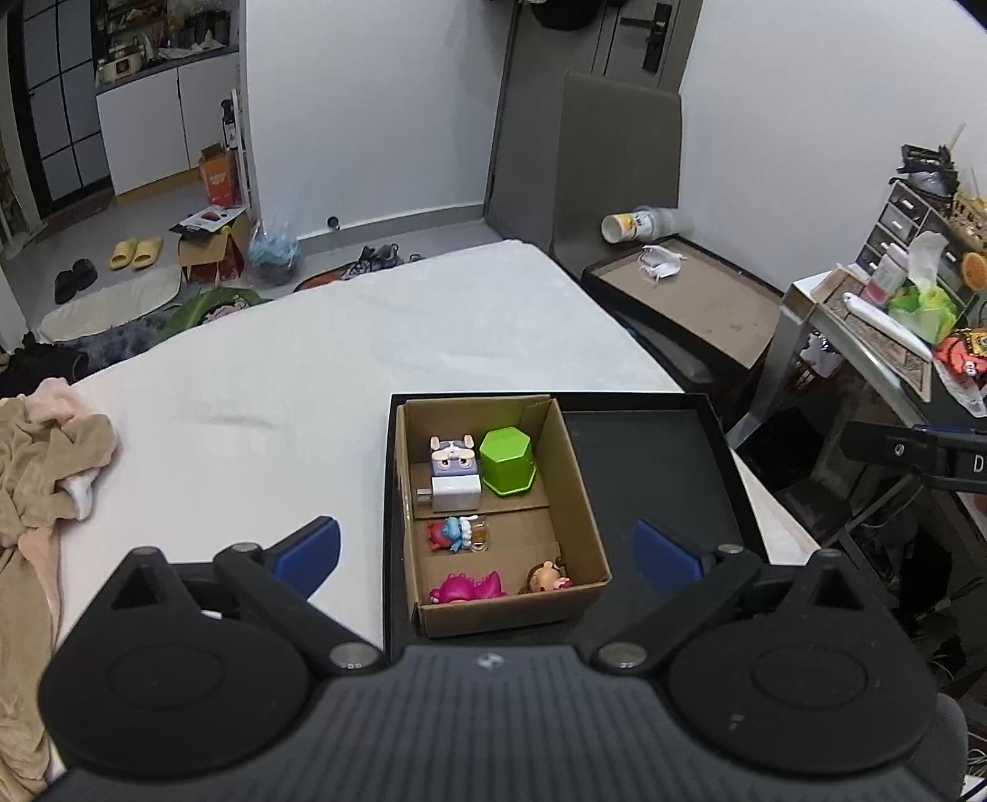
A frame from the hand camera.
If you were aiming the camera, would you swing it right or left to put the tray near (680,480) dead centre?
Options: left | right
right
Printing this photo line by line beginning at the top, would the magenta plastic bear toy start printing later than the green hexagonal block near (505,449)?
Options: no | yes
yes
